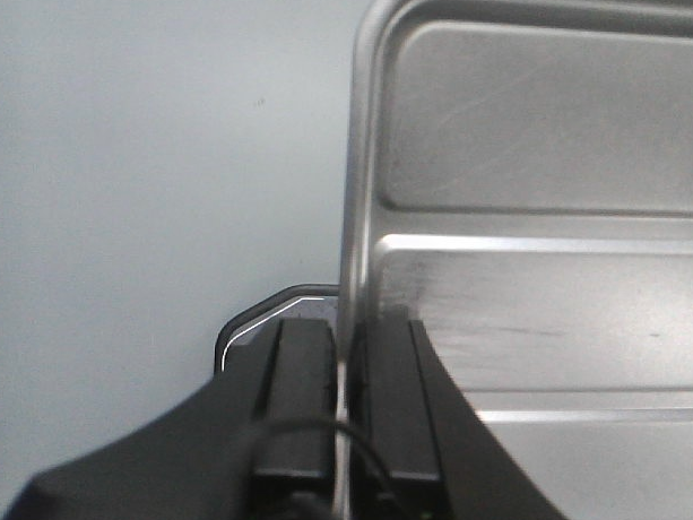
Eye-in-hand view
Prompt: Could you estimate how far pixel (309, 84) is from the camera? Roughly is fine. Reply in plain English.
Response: The distance from the camera to pixel (309, 84) is 990 millimeters.

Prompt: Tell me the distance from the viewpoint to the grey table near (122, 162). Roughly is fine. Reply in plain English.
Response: From where the picture was taken, the grey table near (122, 162) is about 971 millimeters away.

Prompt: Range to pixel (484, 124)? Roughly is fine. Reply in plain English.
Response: Seen from the camera, pixel (484, 124) lies at a depth of 133 millimeters.

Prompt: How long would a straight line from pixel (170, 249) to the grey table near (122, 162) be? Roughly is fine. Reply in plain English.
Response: The direct distance between pixel (170, 249) and the grey table near (122, 162) works out to 192 millimeters.

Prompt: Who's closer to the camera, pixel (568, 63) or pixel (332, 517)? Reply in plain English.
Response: Depth-wise, of pixel (568, 63) and pixel (332, 517), the nearer is pixel (332, 517).

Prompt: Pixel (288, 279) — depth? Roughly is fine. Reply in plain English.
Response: The z-distance from the camera to pixel (288, 279) is 989 millimeters.

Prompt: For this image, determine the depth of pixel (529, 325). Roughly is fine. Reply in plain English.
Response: Along the camera's viewing axis, pixel (529, 325) is 148 millimeters out.

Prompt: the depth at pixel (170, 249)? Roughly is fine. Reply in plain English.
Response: In camera coordinates, pixel (170, 249) has a depth of 918 millimeters.

